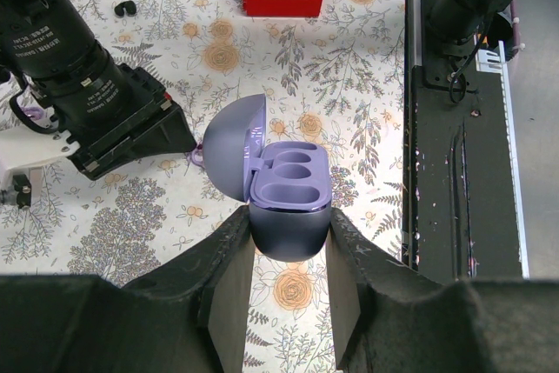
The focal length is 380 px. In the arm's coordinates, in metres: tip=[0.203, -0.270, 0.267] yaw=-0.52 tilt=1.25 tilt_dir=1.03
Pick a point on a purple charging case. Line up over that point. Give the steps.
Purple charging case: at (273, 175)
Spot straight below the gripper: (289, 215)
Error right in the image: about -0.008 m
Error up in the image: about 0.007 m
Image right, in the arm's axes = (cos(yaw), sin(yaw)) = (cos(-0.52), sin(-0.52)) = (0.868, -0.497)
Image up, in the arm's axes = (-sin(yaw), cos(yaw)) = (0.497, 0.868)
Move = error right * image right + error up * image up = -0.008 * (0.868, -0.497) + 0.007 * (0.497, 0.868) = (-0.003, 0.010) m
New position = tip + move = (0.203, -0.270) + (-0.003, 0.010) = (0.200, -0.260) m
Distance to move = sqrt((-0.003)^2 + 0.010^2) = 0.010 m
Lined up to begin with (within 0.02 m)? 0.010 < 0.02, so yes
